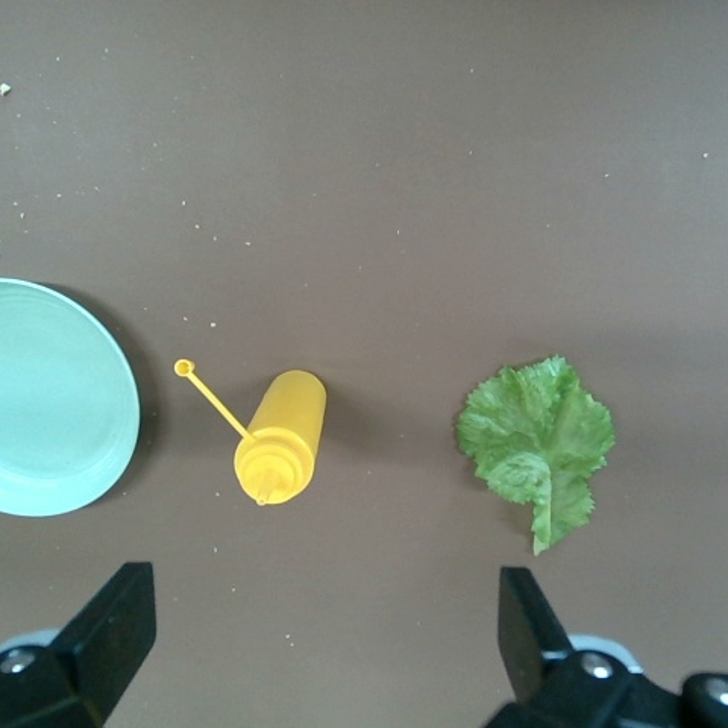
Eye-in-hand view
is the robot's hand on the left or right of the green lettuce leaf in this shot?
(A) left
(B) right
(A) left
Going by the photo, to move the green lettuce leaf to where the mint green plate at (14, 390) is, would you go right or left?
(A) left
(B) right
(A) left
